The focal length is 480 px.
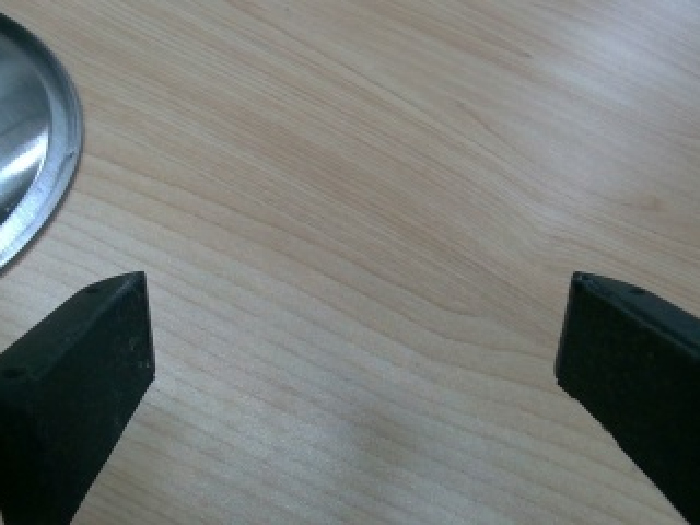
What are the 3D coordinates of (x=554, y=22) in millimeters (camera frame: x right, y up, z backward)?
(109, 129, -262)

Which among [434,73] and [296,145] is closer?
[296,145]

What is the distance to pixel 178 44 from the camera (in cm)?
18.6

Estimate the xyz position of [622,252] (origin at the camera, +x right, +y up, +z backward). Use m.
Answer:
(0.107, 0.004, -0.195)

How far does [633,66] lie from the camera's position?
261 mm

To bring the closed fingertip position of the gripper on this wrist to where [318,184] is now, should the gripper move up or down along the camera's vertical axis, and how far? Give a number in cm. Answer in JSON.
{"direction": "up", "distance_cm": 3.4}

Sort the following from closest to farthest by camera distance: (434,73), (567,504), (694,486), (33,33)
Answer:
(694,486) → (567,504) → (33,33) → (434,73)

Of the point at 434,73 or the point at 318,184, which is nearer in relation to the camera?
the point at 318,184

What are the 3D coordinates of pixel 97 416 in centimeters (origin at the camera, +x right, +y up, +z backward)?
(-4.0, -2.4, -7.2)

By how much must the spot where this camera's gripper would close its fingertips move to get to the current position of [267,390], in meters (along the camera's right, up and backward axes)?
(-0.024, -0.030, -0.021)

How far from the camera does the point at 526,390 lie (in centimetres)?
15.5

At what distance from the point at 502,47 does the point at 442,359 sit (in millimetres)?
169

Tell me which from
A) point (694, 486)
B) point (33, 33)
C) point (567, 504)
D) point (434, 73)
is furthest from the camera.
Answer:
point (434, 73)

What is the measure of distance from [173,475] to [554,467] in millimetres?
109

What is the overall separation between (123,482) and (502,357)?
117mm

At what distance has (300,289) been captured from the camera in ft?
0.496

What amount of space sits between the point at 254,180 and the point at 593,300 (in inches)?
4.54

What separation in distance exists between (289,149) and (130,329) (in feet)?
0.359

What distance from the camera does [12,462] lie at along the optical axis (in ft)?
0.188

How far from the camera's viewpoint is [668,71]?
0.267 metres

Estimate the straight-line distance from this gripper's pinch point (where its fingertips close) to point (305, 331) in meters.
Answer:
0.038

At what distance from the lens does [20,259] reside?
131 millimetres

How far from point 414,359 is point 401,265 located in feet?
0.108

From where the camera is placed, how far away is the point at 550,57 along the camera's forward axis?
246 millimetres

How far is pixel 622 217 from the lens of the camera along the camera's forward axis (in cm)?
20.4

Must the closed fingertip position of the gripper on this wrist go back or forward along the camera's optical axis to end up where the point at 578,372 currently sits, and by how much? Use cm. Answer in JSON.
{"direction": "back", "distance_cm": 2.0}

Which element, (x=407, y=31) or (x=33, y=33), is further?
(x=407, y=31)
